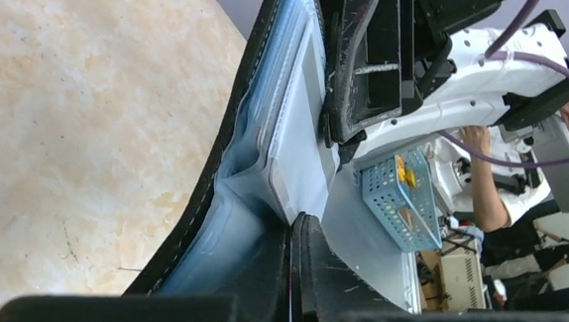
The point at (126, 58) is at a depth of 18 in.
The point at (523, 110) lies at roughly 19 in from the camera.
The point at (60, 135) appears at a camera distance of 14 in.
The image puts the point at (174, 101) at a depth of 19 in.
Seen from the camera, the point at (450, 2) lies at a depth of 11 in.
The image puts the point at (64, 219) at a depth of 13 in.
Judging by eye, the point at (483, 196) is 53 in from the camera.
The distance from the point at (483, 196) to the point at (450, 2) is 48 in.
